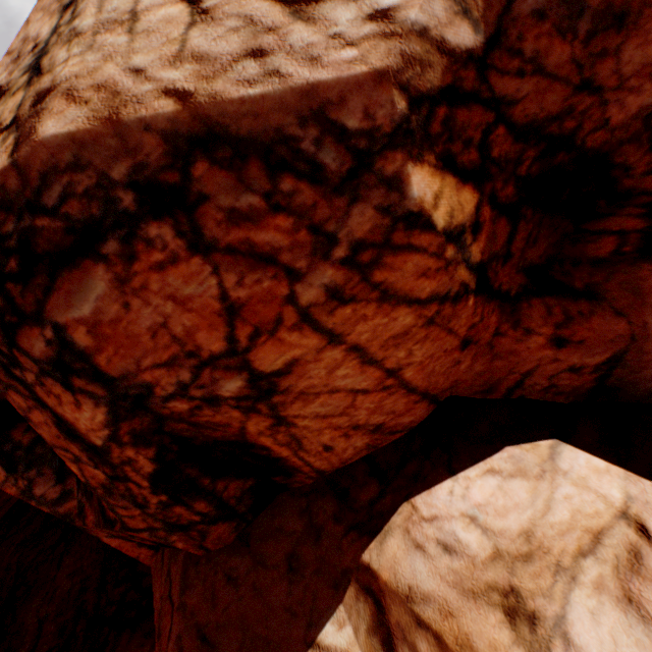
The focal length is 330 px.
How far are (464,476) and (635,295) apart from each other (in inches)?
117

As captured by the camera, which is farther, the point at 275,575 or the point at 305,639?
the point at 275,575

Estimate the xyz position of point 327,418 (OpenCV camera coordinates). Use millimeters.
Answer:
(19, 1145, 4047)

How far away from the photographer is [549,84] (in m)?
3.35

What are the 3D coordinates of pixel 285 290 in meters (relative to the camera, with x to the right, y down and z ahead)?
(-0.40, -0.35, 3.23)

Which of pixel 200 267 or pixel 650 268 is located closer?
pixel 200 267

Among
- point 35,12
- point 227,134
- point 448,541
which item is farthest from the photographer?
point 35,12

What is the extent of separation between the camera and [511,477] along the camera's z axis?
3609mm

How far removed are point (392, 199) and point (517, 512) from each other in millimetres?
3389

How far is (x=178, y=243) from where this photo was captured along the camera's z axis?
10.2 ft

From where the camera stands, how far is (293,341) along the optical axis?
334cm

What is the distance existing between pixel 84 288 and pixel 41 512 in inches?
438

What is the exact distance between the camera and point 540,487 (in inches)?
133

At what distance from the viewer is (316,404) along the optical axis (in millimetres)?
3885

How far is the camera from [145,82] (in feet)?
9.62

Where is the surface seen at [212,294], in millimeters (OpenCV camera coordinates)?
(-1132, -310, 3248)

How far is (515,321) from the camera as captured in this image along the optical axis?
408 cm

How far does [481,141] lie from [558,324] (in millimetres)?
2322

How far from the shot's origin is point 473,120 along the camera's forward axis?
3.21 metres

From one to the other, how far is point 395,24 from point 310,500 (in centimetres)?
552

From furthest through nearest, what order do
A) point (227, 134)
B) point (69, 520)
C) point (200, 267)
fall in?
point (69, 520) > point (200, 267) > point (227, 134)

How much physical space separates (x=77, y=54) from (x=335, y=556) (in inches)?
242

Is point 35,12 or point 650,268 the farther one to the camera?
point 35,12
